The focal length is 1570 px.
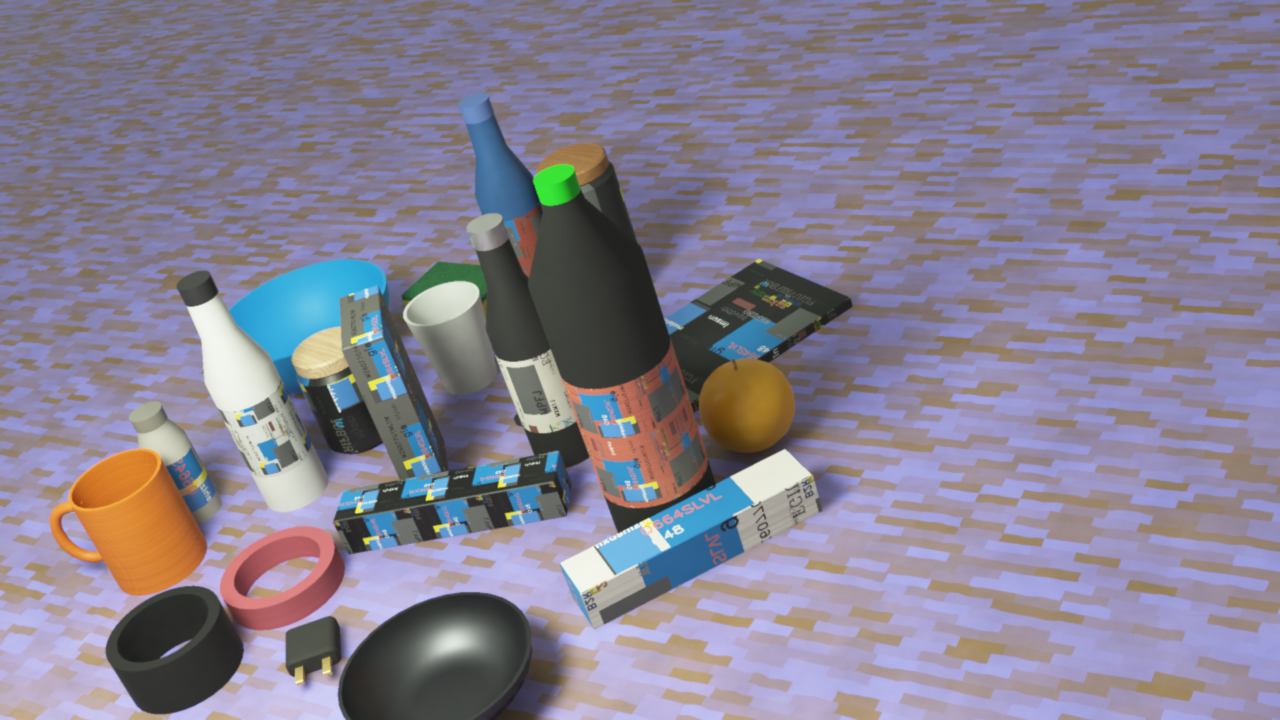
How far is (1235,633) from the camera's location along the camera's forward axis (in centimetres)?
100.8

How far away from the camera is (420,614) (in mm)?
1196

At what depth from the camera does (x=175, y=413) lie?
5.339ft

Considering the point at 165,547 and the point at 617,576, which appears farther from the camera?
the point at 165,547

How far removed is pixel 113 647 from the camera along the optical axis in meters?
1.240

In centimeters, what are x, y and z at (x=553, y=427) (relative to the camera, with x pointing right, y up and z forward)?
(-7.3, -5.7, 133.5)

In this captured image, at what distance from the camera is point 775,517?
1.201 metres

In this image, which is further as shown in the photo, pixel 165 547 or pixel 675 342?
pixel 675 342

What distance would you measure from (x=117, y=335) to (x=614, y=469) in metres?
0.856

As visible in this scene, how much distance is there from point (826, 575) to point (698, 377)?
11.59 inches

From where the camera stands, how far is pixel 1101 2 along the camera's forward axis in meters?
1.840

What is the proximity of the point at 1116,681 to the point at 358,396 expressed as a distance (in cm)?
72.7

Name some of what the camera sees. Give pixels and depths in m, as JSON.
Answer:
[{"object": "box", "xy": [454, 503], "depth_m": 1.300}]

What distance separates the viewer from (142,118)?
2.431 m

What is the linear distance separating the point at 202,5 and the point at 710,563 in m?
2.034

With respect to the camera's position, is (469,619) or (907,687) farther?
(469,619)

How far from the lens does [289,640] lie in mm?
1235

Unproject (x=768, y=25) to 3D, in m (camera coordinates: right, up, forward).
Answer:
(0.168, 0.437, 2.057)
